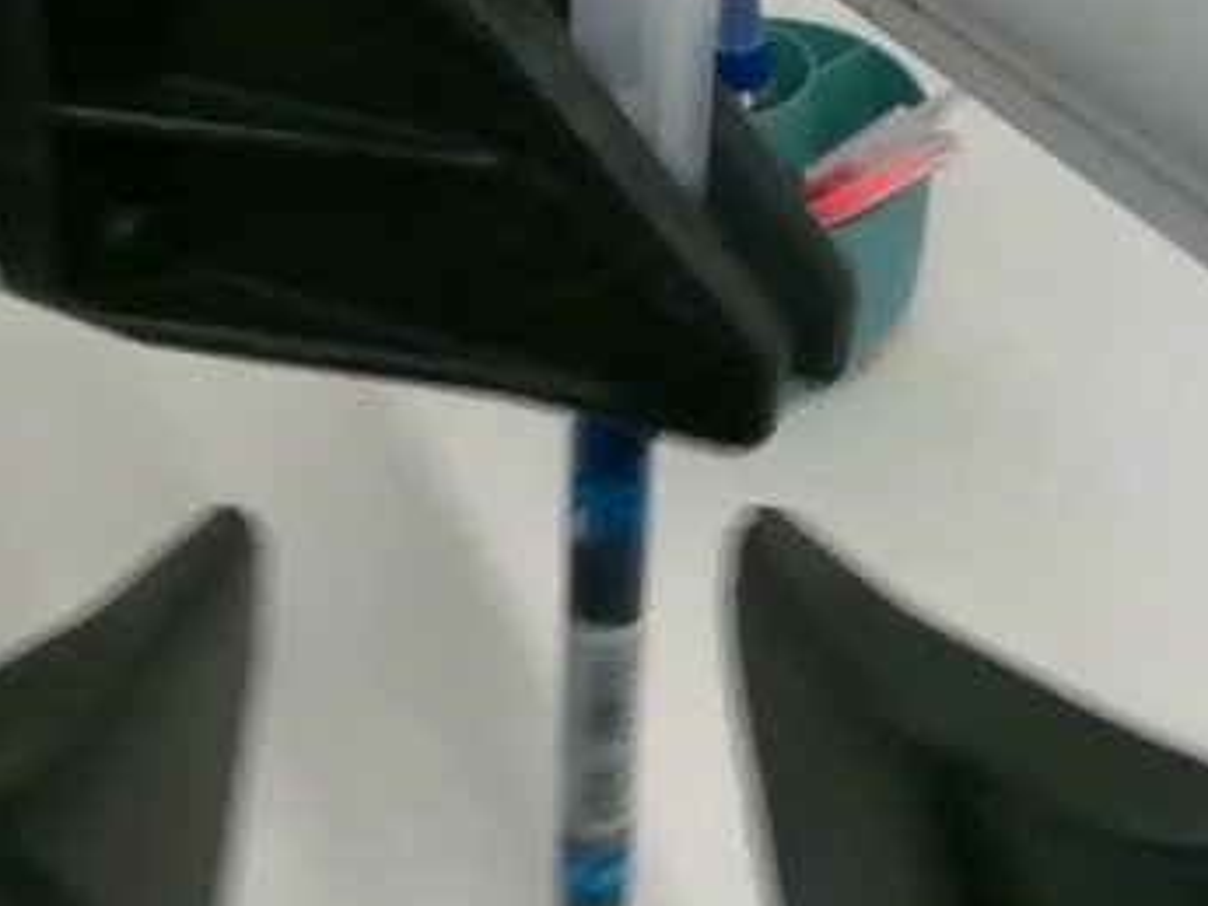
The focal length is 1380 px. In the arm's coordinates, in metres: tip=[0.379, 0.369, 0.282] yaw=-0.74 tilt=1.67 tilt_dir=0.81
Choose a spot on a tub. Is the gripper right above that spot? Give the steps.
Tub: pixel (884, 264)
Going straight down, the gripper lands: below the image
Offset right in the image: about 0.111 m
Offset up in the image: about 0.294 m
Image right, in the arm's axes = (cos(yaw), sin(yaw)) = (cos(-0.74), sin(-0.74)) = (0.738, -0.674)
Image up, in the arm's axes = (-sin(yaw), cos(yaw)) = (0.674, 0.738)
Move = offset right * image right + offset up * image up = 0.111 * (0.738, -0.674) + 0.294 * (0.674, 0.738) = (0.280, 0.142) m
Target = tip + move = (0.379, 0.369) + (0.280, 0.142) = (0.659, 0.511) m
Length of the move = sqrt(0.280^2 + 0.142^2) = 0.314 m
Lined up (within 0.02 m)? 0.314 >= 0.02, so no
